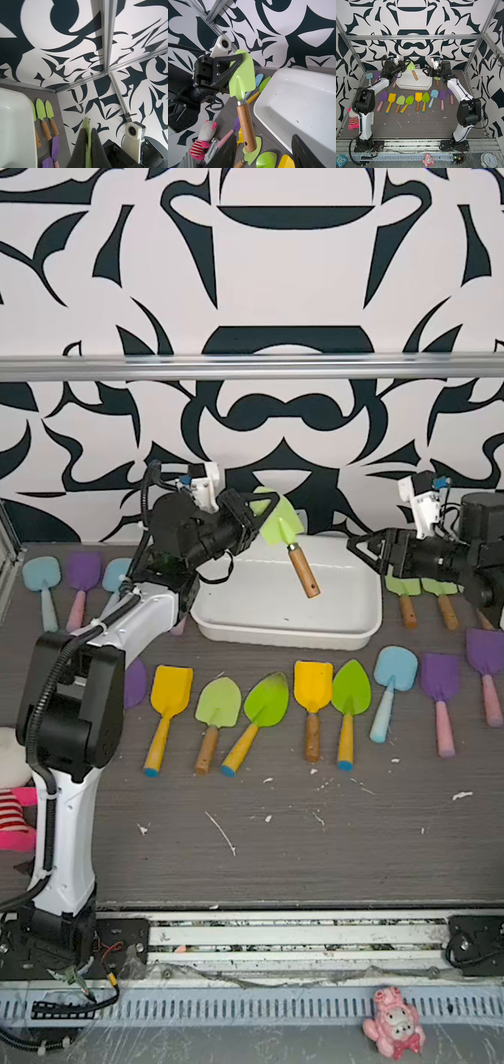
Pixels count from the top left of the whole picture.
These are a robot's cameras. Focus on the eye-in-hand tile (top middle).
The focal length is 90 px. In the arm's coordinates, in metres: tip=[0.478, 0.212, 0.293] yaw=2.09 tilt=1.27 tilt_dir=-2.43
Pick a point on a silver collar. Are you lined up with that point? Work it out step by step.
Silver collar: pixel (242, 103)
Where the gripper would land, going straight down: (317, 164)
Gap right in the image ~ -0.060 m
Gap up in the image ~ 0.066 m
Image right, in the arm's axes = (cos(yaw), sin(yaw)) = (cos(2.09), sin(2.09)) = (-0.496, 0.868)
Image up, in the arm's axes = (-sin(yaw), cos(yaw)) = (-0.868, -0.496)
Move = gap right * image right + gap up * image up = -0.060 * (-0.496, 0.868) + 0.066 * (-0.868, -0.496) = (-0.028, -0.085) m
Goal = tip + move = (0.478, 0.212) + (-0.028, -0.085) = (0.450, 0.127) m
Length of the move = sqrt((-0.028)**2 + (-0.085)**2) = 0.089 m
Lined up (within 0.02 m)? 0.089 >= 0.02, so no
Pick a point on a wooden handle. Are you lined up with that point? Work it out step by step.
Wooden handle: pixel (246, 127)
Where the gripper would land, going straight down: (317, 164)
Gap right in the image ~ -0.061 m
Gap up in the image ~ 0.033 m
Image right, in the arm's axes = (cos(yaw), sin(yaw)) = (cos(2.09), sin(2.09)) = (-0.496, 0.868)
Image up, in the arm's axes = (-sin(yaw), cos(yaw)) = (-0.868, -0.496)
Move = gap right * image right + gap up * image up = -0.061 * (-0.496, 0.868) + 0.033 * (-0.868, -0.496) = (0.002, -0.069) m
Goal = tip + move = (0.478, 0.212) + (0.002, -0.069) = (0.480, 0.143) m
Length of the move = sqrt(0.002**2 + (-0.069)**2) = 0.069 m
Lined up (within 0.02 m)? 0.069 >= 0.02, so no
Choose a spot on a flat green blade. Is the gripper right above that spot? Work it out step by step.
Flat green blade: pixel (243, 72)
Where the gripper would land, going straight down: (317, 164)
Gap right in the image ~ -0.044 m
Gap up in the image ~ 0.110 m
Image right, in the arm's axes = (cos(yaw), sin(yaw)) = (cos(2.09), sin(2.09)) = (-0.496, 0.868)
Image up, in the arm's axes = (-sin(yaw), cos(yaw)) = (-0.868, -0.496)
Move = gap right * image right + gap up * image up = -0.044 * (-0.496, 0.868) + 0.110 * (-0.868, -0.496) = (-0.074, -0.093) m
Goal = tip + move = (0.478, 0.212) + (-0.074, -0.093) = (0.404, 0.119) m
Length of the move = sqrt((-0.074)**2 + (-0.093)**2) = 0.119 m
Lined up (within 0.02 m)? 0.119 >= 0.02, so no
